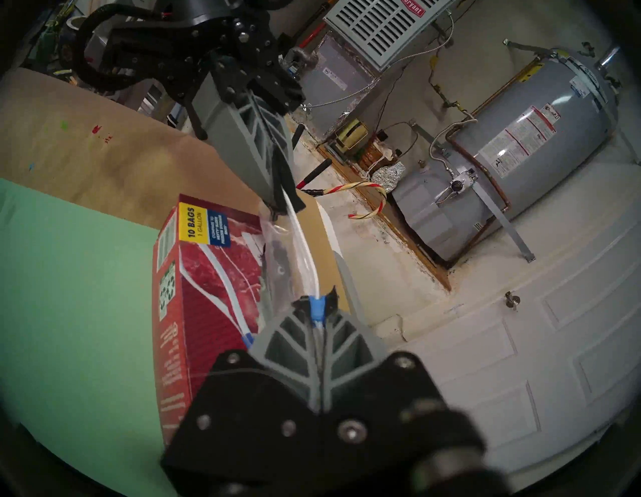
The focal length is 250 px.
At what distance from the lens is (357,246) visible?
138.0 cm

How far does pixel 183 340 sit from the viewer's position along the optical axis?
112mm

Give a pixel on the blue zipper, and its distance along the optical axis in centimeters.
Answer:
[317,310], 11.2 centimeters

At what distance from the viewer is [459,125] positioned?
1.267 meters

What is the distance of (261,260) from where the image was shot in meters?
0.166

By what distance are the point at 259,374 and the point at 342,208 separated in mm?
1246

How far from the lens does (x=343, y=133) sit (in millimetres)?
1360

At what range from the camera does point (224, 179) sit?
11.20 inches

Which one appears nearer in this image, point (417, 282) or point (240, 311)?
point (240, 311)

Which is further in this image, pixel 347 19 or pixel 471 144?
pixel 471 144

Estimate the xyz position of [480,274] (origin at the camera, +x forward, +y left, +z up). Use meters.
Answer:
(1.326, -0.945, -0.178)

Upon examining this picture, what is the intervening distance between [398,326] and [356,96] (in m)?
1.349

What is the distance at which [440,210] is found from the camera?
1.256 meters

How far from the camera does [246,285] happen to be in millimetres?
149

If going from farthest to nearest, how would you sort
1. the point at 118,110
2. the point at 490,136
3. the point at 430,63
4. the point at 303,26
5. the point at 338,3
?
the point at 430,63 → the point at 303,26 → the point at 490,136 → the point at 338,3 → the point at 118,110

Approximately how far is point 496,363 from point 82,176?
1.327 meters

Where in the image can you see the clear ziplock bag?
(282, 263)

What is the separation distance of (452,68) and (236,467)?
2033mm

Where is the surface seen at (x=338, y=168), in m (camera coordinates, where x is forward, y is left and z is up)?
(1.235, -0.108, 0.383)
